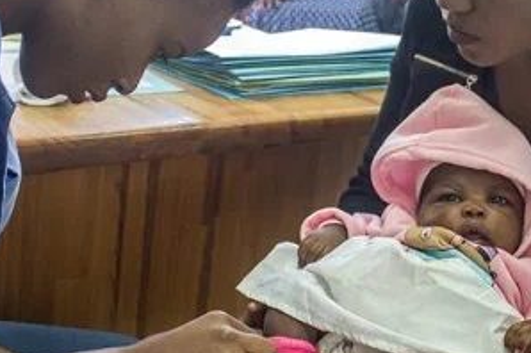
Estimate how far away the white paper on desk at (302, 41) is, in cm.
191.9
